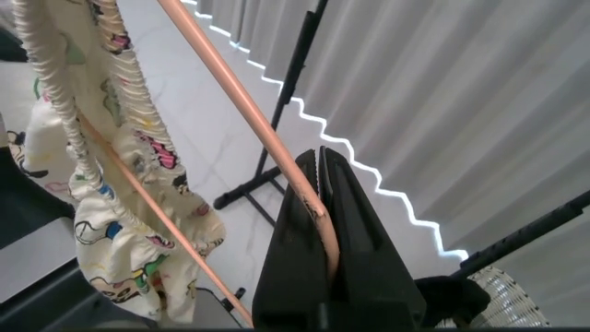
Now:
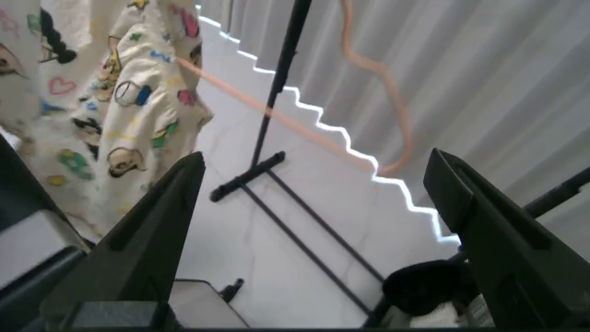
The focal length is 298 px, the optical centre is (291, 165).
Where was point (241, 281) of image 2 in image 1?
[242, 290]
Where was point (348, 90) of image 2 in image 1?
[354, 103]
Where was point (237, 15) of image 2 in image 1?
[247, 25]
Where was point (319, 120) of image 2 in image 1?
[323, 131]
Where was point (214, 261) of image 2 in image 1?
[215, 268]
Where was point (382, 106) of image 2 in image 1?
[386, 120]
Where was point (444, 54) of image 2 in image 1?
[450, 72]
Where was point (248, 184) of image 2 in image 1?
[252, 193]
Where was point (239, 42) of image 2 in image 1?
[248, 52]
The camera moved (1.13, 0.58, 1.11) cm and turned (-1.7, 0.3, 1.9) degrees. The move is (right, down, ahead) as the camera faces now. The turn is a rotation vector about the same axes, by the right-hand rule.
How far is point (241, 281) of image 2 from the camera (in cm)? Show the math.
In image 1: (242, 290)
Lens distortion: small
With the camera's turn undone = (242, 290) rotated by (1.7, -0.3, -1.9) degrees = (245, 281)
Parallax in x = 245 - 241 = 4 px, too small to triangulate
Depth: about 97.3 cm
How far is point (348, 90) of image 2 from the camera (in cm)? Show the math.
In image 1: (354, 103)
Lens distortion: small
With the camera's turn undone = (354, 103) rotated by (1.7, -0.3, -1.9) degrees = (351, 92)
Parallax in x = 351 - 348 = 3 px, too small to triangulate
Depth: about 148.3 cm
